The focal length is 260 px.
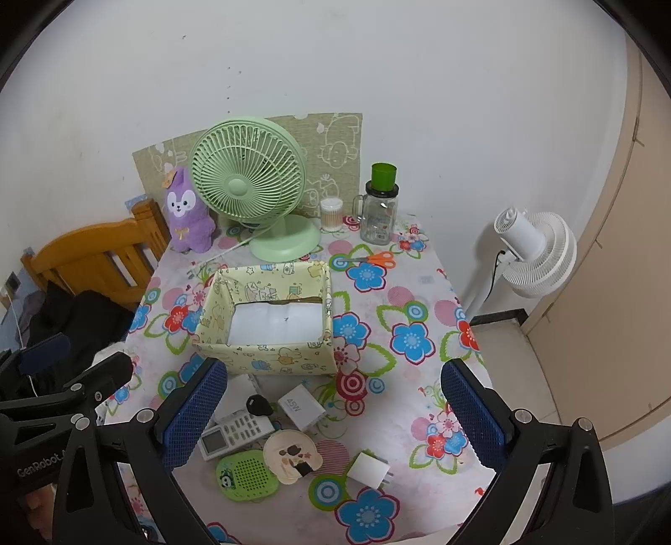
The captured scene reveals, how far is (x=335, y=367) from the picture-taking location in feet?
1.20

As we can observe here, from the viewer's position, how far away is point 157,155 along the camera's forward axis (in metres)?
0.49

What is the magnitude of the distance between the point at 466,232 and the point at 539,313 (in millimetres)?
815

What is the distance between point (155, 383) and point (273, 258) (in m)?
0.37

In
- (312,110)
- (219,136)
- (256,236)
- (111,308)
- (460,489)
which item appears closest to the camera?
(460,489)

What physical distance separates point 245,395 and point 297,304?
0.20 meters

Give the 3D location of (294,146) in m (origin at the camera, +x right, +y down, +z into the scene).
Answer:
(-0.061, -0.222, 0.361)

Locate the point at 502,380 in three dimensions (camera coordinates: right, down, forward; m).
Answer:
(0.880, 0.487, 1.070)

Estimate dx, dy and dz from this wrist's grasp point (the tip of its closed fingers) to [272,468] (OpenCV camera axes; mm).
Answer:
(-84, 208, 150)

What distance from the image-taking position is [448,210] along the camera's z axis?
0.71 meters

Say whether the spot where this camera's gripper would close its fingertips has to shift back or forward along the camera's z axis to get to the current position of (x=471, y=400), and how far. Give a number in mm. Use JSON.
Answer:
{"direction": "back", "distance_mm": 50}

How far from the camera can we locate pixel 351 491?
268 millimetres

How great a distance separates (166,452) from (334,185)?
2.175 ft

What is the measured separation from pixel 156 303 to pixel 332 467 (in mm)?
502

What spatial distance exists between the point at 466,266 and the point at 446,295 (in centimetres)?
50.3

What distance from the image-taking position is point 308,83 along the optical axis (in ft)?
1.42

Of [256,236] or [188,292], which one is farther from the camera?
[256,236]

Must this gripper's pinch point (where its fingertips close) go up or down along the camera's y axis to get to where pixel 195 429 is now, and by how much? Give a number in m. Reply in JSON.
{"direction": "down", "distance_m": 0.018}

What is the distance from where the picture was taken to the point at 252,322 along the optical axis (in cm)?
45.5

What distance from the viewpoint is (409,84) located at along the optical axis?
441 mm

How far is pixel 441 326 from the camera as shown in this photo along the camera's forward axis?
0.45 meters

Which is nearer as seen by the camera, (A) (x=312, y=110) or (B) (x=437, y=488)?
(B) (x=437, y=488)

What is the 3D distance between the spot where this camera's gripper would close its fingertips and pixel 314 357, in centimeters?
21.6

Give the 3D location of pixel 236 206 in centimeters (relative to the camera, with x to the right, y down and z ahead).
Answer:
(-17.4, -14.6, 42.6)

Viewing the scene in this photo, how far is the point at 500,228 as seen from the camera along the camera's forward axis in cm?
61.8

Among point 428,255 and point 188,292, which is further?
point 428,255

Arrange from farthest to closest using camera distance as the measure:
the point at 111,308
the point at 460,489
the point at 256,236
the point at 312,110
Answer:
the point at 111,308, the point at 256,236, the point at 312,110, the point at 460,489
